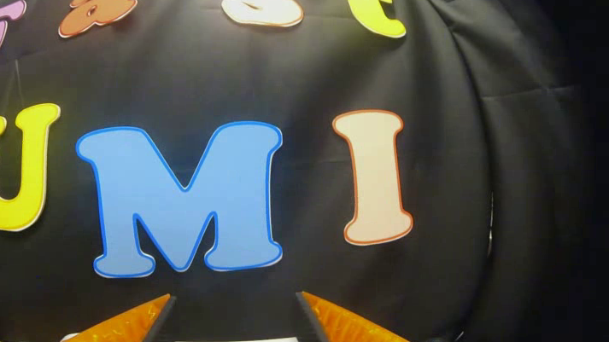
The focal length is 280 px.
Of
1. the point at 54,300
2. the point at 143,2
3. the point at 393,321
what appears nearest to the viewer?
the point at 54,300

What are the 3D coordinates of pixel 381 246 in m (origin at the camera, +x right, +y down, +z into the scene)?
(0.159, 0.164, 0.515)

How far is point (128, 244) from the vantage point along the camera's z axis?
13.66 inches

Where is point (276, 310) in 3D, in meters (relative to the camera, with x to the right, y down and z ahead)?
(-0.037, 0.281, 0.429)

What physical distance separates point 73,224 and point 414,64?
80.4cm

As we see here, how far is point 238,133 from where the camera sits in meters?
0.431

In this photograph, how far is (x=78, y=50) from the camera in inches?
13.44

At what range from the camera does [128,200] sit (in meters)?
0.353

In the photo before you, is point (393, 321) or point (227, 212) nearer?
point (227, 212)

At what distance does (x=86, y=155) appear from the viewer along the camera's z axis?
0.332 metres

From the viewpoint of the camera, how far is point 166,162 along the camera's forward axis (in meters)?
0.381

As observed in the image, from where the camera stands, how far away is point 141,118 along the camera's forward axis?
1.228 feet

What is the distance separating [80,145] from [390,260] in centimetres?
62.4

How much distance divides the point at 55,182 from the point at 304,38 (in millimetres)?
557

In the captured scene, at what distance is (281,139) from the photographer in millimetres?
456

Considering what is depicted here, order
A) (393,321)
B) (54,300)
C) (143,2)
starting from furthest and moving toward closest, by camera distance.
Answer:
1. (393,321)
2. (143,2)
3. (54,300)

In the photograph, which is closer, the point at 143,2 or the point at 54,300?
the point at 54,300

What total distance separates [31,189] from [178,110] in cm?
31.5

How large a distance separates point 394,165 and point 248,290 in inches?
14.99

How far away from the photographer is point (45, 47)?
31.7 cm

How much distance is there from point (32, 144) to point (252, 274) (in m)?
0.475

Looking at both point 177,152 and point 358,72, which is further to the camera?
point 358,72

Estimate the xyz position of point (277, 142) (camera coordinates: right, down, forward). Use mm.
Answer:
(-44, -53, 454)
